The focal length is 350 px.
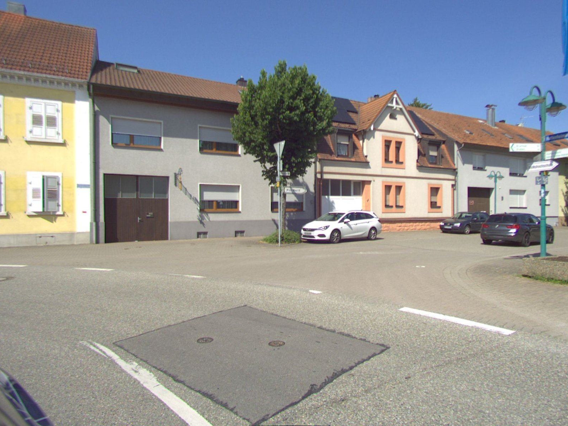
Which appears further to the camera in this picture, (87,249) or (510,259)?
(87,249)

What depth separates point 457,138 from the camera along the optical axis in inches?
1055

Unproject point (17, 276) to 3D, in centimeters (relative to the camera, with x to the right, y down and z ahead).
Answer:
(-645, 148, 877)

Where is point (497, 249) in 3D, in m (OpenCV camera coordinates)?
(8.22, 1.35, 13.41)

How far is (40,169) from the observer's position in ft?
51.4

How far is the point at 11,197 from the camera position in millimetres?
15220

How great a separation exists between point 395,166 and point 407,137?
2378 millimetres

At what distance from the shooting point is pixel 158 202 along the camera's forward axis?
17981 mm

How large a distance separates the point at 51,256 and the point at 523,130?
42993mm

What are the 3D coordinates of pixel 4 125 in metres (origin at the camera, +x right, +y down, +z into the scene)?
(-11.67, -3.56, 15.13)

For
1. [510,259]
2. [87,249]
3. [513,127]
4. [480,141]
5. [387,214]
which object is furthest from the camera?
[513,127]

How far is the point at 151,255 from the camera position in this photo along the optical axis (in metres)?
12.4

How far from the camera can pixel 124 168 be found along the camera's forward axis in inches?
667

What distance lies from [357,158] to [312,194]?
4156mm

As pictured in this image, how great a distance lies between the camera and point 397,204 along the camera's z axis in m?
24.8

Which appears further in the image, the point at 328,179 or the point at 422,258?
the point at 328,179

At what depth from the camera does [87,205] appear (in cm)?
1636

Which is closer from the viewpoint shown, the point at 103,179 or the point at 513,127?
the point at 103,179

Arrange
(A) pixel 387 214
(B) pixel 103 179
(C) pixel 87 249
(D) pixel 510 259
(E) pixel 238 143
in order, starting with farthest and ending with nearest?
1. (A) pixel 387 214
2. (E) pixel 238 143
3. (B) pixel 103 179
4. (C) pixel 87 249
5. (D) pixel 510 259

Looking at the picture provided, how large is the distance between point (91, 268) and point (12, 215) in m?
8.59

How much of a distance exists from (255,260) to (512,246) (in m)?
10.9

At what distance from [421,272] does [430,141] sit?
814 inches

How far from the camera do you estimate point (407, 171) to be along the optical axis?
2487 centimetres
